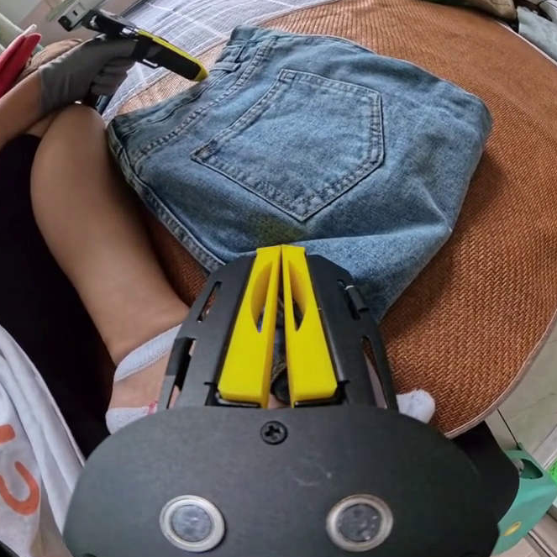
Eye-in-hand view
pixel 345,216 depth:
6.3 inches
estimated depth of pixel 489,376:
5.1 inches
pixel 226,336/pixel 448,229 closer to camera:
pixel 226,336
pixel 346,192 camera depth:
6.3 inches
pixel 118,228 z-depth:
7.6 inches
distance camera to pixel 166,187:
7.6 inches
dist pixel 226,336 to pixel 166,187:
6.9 inches
Distance (pixel 118,228, pixel 345,216):
8.0 inches
